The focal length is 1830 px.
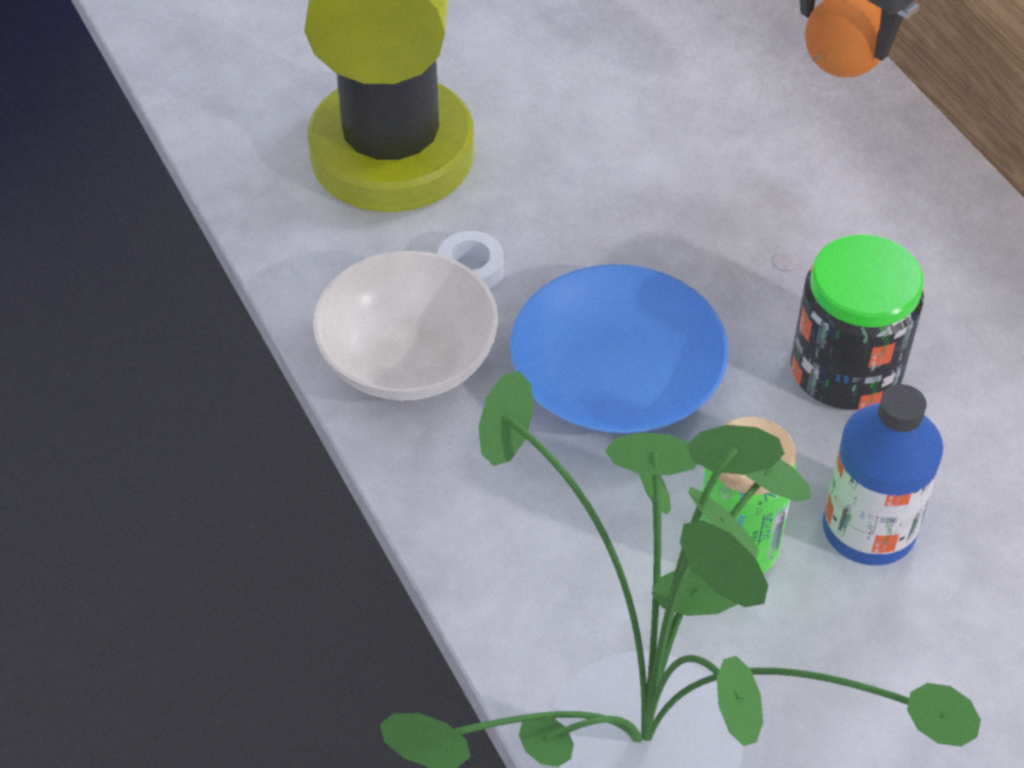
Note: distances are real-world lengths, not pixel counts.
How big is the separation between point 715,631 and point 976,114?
672mm

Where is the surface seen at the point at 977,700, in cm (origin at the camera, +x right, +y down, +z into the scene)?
(31.4, 21.3, 123.1)

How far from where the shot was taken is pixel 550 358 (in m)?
1.407

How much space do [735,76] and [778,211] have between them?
166 millimetres

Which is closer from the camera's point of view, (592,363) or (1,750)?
(592,363)

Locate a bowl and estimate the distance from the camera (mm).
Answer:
[619,348], 1416 mm

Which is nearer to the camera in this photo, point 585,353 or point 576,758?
point 576,758

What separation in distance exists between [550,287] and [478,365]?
101mm

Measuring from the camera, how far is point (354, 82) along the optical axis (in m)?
1.443

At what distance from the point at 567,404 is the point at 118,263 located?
1.174 meters

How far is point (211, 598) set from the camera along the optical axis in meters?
2.078

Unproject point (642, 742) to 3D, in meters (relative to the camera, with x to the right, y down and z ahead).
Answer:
(0.078, 0.215, 1.096)

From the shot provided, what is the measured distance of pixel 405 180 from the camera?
1486 mm

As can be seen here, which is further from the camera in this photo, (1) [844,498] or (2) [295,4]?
(2) [295,4]

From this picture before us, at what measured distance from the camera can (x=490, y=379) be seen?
140.3 cm

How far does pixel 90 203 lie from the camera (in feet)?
8.078

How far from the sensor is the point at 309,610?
206.8cm

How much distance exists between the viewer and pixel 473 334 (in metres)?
1.411
